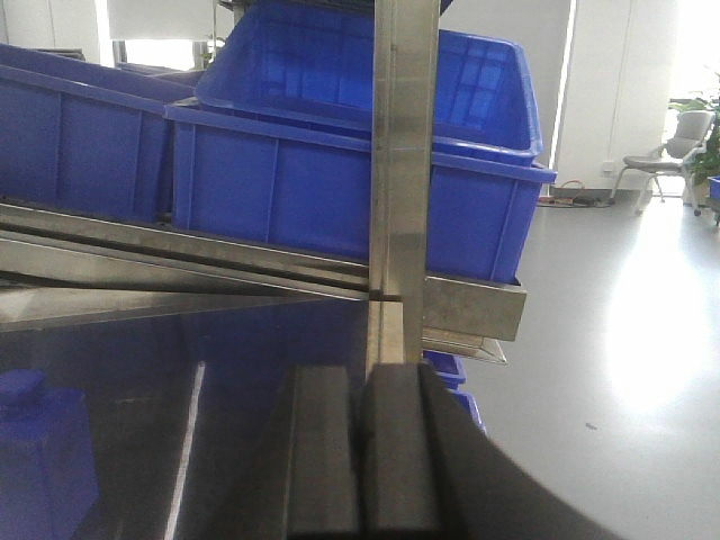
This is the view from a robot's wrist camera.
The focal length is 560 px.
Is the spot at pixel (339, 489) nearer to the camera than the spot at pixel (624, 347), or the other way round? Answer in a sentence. Checking the spot at pixel (624, 347) against the spot at pixel (339, 489), the one with less depth is the spot at pixel (339, 489).
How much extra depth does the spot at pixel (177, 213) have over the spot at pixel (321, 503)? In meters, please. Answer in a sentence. The front-to-back separation from the spot at pixel (321, 503) back to the spot at pixel (177, 213) is 0.61 metres.
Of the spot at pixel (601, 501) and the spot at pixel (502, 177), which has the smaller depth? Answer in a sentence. Checking the spot at pixel (601, 501) against the spot at pixel (502, 177), the one with less depth is the spot at pixel (502, 177).
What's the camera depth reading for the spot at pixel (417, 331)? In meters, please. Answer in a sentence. The spot at pixel (417, 331) lies at roughly 0.63 metres from the camera.
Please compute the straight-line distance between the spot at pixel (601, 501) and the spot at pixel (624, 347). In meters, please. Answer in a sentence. From the spot at pixel (601, 501) to the spot at pixel (624, 347) it is 0.88 metres.
